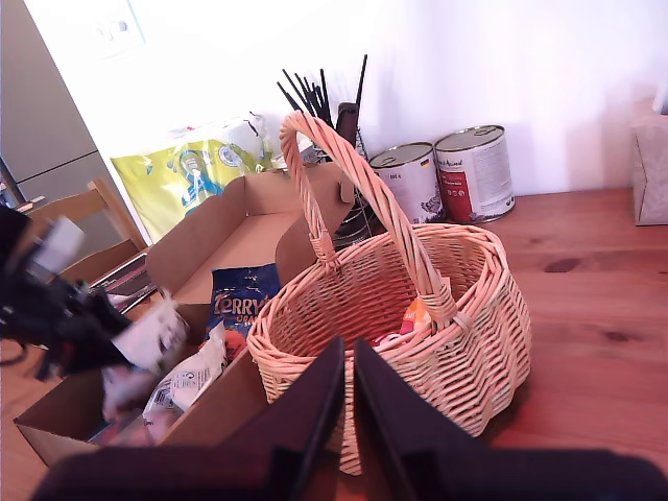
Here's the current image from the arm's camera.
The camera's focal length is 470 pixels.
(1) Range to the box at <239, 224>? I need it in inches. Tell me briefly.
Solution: The depth is 28.3 inches.
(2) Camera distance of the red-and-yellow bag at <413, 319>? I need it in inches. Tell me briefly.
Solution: The red-and-yellow bag at <413, 319> sits about 12.8 inches away.
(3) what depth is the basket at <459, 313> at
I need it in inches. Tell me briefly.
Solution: Close to 11.9 inches.
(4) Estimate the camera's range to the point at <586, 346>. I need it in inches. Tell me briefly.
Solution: I'd estimate 16.1 inches.
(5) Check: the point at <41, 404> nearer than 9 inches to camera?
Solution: no
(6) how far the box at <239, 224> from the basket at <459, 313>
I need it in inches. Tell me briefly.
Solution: approx 19.0 inches
